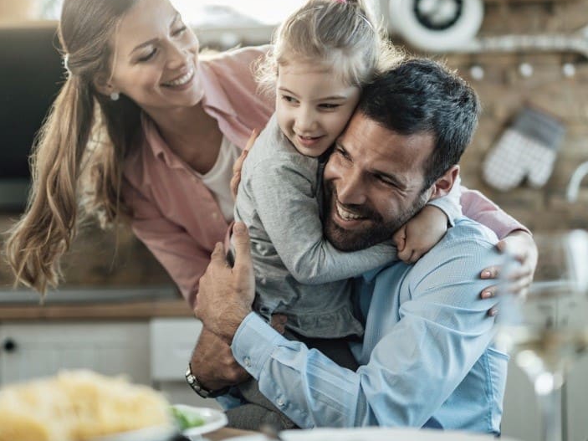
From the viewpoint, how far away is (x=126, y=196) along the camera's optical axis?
2373mm

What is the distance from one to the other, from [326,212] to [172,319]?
5.06 ft

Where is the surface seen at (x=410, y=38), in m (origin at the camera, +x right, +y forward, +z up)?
(0.44, 3.71, 0.69)

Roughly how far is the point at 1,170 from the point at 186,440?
3.04m

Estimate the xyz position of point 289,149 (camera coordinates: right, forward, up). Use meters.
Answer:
(-0.01, 1.85, 0.13)

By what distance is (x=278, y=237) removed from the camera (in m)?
1.81

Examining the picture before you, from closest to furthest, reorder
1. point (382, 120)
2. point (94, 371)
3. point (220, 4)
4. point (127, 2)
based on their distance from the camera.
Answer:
point (382, 120), point (127, 2), point (94, 371), point (220, 4)

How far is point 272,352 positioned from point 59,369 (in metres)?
1.84

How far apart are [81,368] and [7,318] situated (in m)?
0.31

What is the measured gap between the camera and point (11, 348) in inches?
133

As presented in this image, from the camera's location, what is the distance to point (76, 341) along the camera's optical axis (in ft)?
11.0

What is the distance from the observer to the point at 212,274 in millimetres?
1904

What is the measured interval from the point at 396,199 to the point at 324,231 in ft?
0.56

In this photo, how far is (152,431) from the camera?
2.68 feet

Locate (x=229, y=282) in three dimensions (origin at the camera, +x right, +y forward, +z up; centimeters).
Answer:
(-12, 184, -12)

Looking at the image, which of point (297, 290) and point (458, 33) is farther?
point (458, 33)

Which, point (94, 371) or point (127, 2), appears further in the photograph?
point (94, 371)

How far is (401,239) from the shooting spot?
1.76m

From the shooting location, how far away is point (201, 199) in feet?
7.60

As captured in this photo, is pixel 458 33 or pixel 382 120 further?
pixel 458 33

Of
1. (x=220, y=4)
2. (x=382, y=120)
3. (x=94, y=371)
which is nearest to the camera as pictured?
(x=382, y=120)

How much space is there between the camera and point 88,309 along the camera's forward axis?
332cm

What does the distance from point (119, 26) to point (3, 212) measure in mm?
2127
